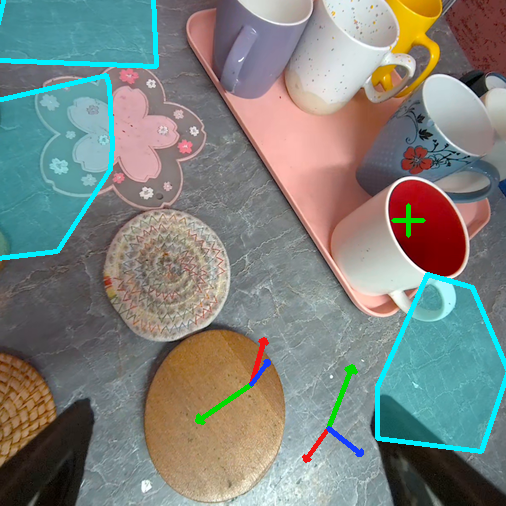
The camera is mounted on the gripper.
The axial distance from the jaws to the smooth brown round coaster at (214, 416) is 7.9 cm.
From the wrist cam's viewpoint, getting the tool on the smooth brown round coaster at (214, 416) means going down.
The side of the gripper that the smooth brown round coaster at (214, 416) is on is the left.
